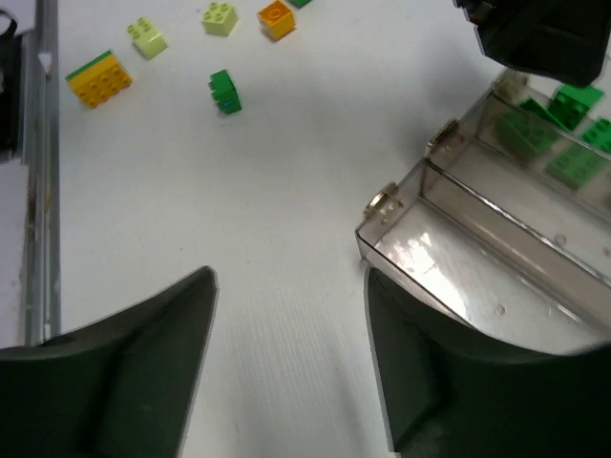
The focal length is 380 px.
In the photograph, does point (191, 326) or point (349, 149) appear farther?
point (349, 149)

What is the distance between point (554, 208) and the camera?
312 millimetres

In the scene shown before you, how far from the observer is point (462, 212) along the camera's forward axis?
1.009ft

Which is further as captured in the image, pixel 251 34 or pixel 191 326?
pixel 251 34

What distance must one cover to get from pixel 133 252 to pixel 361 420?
267mm

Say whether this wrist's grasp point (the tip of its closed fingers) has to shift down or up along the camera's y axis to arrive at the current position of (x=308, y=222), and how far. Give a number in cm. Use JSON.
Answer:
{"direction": "up", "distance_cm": 2.8}

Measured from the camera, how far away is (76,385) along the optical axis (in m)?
0.061

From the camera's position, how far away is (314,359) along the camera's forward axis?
12.08 inches

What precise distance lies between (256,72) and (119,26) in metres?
0.239

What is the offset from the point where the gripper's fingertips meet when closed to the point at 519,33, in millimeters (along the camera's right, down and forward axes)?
(119, -123, 46)

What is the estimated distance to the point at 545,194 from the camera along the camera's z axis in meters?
0.318

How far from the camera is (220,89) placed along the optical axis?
39.2 centimetres

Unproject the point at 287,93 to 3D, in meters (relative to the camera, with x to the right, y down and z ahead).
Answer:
(-0.020, -0.155, 0.412)

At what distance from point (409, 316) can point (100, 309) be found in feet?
1.156

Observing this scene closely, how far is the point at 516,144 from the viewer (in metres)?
0.318

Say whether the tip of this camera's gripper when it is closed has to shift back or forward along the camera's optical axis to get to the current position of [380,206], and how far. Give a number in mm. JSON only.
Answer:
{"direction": "forward", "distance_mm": 128}

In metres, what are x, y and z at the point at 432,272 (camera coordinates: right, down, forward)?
(0.107, 0.032, 0.313)

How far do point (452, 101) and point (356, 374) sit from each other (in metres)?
0.275

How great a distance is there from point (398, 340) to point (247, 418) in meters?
0.244

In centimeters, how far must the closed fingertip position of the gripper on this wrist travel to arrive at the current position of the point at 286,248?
19.8

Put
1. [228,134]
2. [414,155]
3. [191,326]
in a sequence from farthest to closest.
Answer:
[228,134] > [414,155] > [191,326]

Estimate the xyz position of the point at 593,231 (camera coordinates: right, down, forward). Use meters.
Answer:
(0.233, -0.003, 0.300)

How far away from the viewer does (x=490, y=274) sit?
30.4 centimetres

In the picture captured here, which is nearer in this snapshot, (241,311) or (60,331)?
(241,311)

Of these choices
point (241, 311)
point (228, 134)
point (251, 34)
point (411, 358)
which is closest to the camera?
point (411, 358)

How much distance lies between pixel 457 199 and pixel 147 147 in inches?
13.18

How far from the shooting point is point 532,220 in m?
0.313
